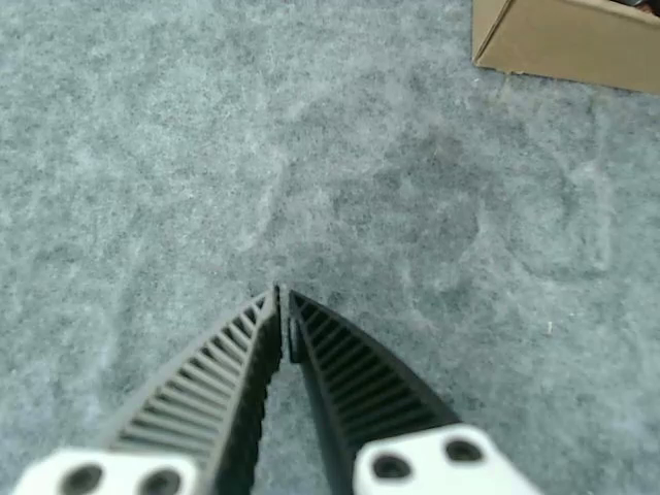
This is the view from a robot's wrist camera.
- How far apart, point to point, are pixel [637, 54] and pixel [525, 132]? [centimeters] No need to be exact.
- 4 centimeters
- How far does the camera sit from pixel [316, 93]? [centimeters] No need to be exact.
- 17 centimeters
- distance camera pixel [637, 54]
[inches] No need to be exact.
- 6 inches
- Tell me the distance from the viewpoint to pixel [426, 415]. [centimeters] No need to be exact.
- 9 centimeters
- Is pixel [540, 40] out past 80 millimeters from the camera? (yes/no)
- yes
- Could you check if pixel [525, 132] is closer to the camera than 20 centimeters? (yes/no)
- yes
